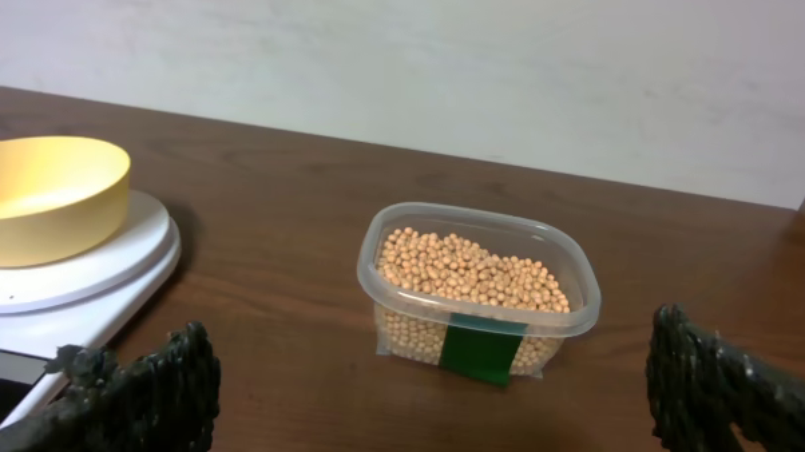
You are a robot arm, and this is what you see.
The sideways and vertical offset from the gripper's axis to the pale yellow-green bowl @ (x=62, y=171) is 27.9 cm to the left and 4.0 cm down.
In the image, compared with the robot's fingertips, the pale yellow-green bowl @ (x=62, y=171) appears higher.
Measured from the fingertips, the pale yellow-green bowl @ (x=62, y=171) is 36.9 cm away.
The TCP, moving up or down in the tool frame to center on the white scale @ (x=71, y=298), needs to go 9.1 cm down.
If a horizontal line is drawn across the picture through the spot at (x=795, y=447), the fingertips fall above it.
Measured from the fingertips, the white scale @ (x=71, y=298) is 27.9 cm away.
